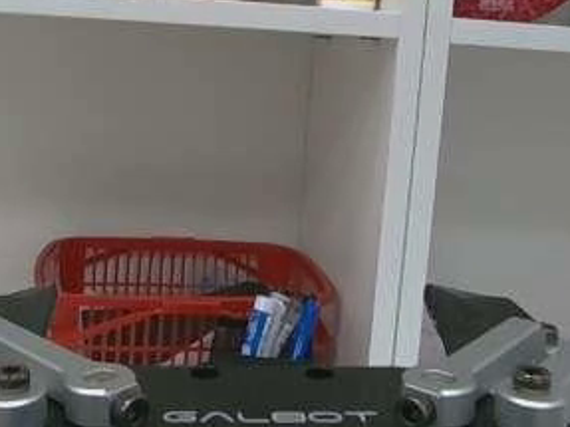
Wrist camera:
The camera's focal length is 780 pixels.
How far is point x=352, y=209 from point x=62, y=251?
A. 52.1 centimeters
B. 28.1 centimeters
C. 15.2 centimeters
B
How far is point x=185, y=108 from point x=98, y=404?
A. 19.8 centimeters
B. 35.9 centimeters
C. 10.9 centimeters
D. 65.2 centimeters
D
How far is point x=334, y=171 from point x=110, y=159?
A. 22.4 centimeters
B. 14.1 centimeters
A
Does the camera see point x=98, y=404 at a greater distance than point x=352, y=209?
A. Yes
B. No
B
